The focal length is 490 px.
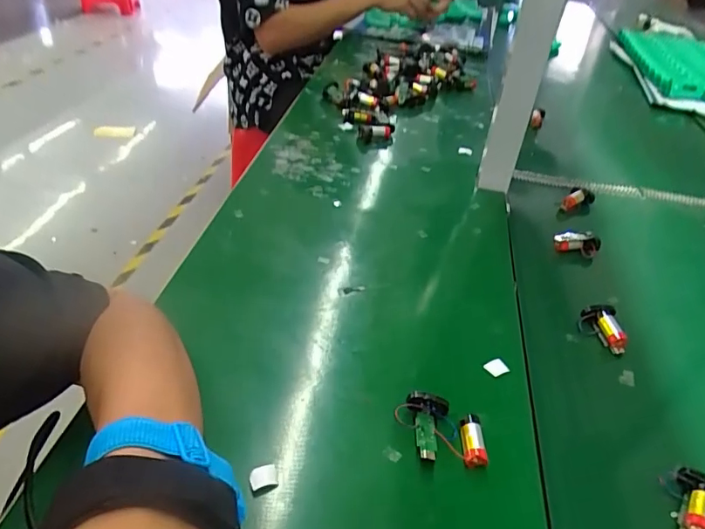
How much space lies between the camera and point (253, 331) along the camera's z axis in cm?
45.0

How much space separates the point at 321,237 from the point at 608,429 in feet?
1.071

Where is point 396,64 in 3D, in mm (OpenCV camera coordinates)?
(89, -404, 993)

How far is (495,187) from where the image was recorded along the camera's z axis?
0.663 metres

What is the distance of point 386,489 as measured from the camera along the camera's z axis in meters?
0.352

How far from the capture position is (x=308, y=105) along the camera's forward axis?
79.8cm

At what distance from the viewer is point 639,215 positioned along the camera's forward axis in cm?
67.9

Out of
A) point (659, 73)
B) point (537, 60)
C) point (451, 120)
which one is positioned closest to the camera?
point (537, 60)

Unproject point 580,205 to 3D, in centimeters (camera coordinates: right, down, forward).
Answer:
(31.4, -8.1, 67.7)

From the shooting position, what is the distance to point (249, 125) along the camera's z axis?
1.278m

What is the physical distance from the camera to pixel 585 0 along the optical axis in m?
2.089

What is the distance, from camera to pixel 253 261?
522 millimetres

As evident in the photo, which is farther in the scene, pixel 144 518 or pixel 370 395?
pixel 370 395

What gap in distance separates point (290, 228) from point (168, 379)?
0.922 feet

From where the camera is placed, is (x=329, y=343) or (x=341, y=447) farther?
(x=329, y=343)

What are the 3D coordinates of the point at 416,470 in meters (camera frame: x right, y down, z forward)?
(0.047, 0.151, 0.360)

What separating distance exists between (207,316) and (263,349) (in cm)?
6.4

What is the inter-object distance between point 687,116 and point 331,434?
101.8 cm

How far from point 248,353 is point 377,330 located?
0.386 feet

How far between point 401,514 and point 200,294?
271 mm

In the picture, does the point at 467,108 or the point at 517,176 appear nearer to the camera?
the point at 517,176

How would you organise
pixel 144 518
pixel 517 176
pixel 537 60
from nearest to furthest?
pixel 144 518 < pixel 537 60 < pixel 517 176

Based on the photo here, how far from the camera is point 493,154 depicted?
634 millimetres
